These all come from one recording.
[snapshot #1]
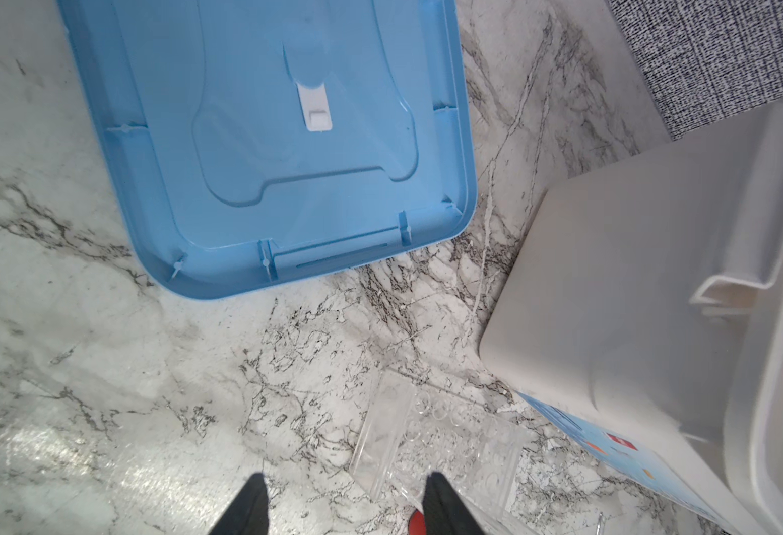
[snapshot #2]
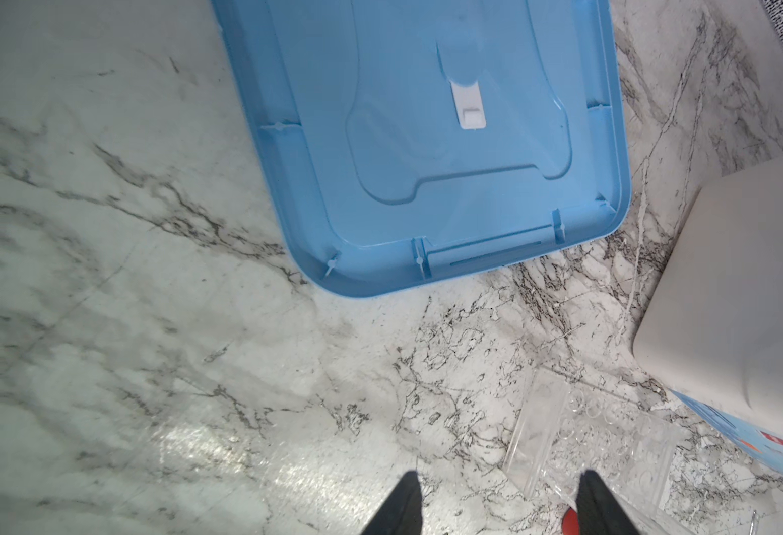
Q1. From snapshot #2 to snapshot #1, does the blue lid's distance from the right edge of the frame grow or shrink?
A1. grow

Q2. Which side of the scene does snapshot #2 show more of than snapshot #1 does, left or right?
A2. left

